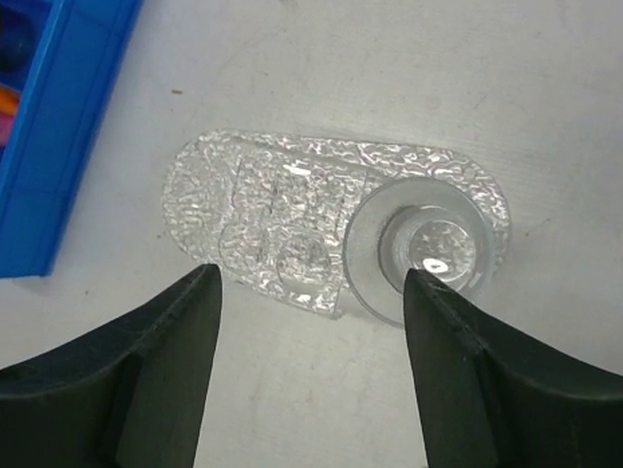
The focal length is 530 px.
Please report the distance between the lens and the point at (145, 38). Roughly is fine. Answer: ~49 cm
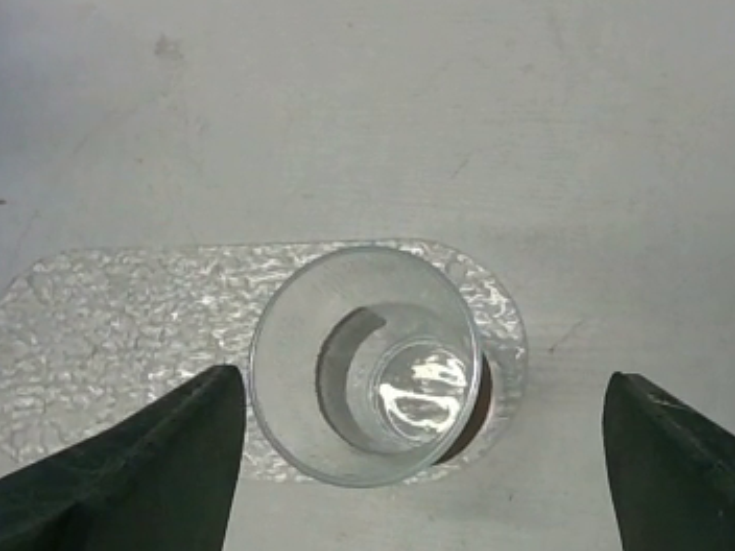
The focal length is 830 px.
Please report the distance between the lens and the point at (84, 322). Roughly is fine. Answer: ~44 cm
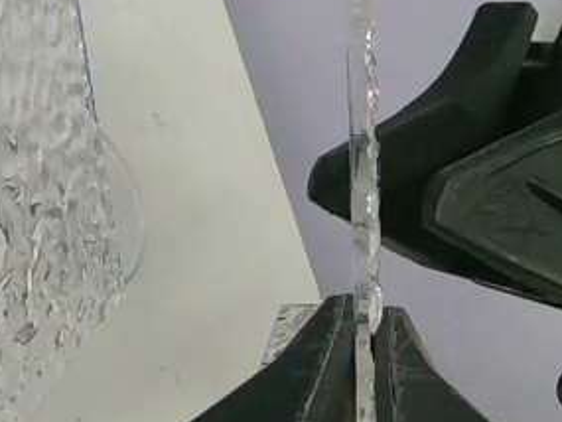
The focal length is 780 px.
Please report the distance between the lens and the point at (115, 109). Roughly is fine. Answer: ~59 cm
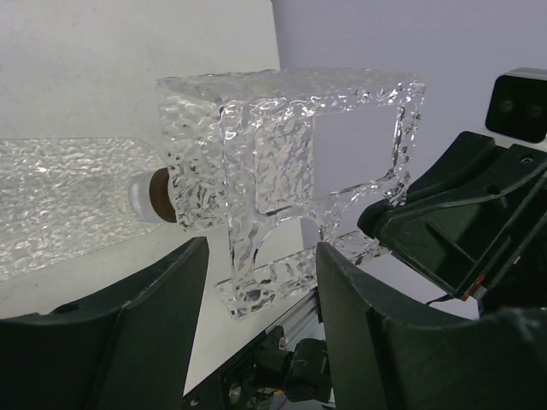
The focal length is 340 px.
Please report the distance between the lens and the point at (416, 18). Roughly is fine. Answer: ~67 cm
